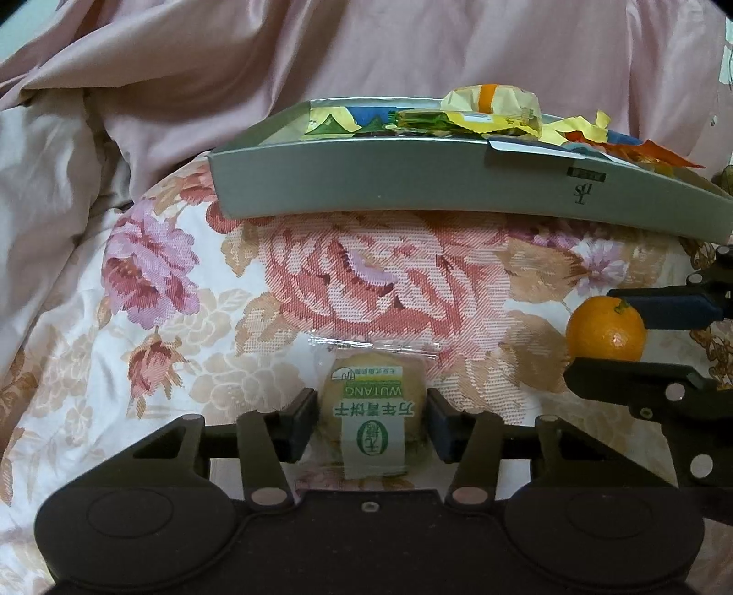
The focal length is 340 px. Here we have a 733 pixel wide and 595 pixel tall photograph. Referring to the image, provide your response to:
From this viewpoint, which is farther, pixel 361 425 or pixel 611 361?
pixel 361 425

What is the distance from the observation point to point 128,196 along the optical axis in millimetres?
275

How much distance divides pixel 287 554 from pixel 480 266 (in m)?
0.179

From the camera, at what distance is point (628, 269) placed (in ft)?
0.579

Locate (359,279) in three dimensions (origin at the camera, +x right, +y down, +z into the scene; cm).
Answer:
(-0.6, -2.1, 19.9)

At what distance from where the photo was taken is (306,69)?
36.0cm

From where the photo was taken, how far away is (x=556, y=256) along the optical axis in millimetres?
180

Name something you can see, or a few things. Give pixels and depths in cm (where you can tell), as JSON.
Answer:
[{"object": "floral bedspread", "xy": [366, 274], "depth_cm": 19.7}, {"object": "clear-wrapped round biscuit packet", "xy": [366, 403]}, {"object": "mandarin", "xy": [609, 336], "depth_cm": 10.3}, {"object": "rumpled pink duvet", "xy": [366, 55], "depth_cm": 36.4}, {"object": "grey tray", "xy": [390, 182], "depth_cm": 14.3}]

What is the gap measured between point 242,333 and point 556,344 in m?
0.187

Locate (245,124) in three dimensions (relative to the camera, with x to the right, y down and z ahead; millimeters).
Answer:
(-141, -216, 325)

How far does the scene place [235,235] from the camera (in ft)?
0.646

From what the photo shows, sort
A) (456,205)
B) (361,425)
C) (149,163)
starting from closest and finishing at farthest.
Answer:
(361,425) → (456,205) → (149,163)

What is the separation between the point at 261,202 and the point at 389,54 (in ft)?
1.222

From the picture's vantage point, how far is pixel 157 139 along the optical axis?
0.844 feet

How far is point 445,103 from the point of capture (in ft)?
0.794

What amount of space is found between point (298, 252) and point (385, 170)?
8.0cm

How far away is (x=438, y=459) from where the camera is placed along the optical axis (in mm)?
138

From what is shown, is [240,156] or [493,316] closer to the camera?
[240,156]
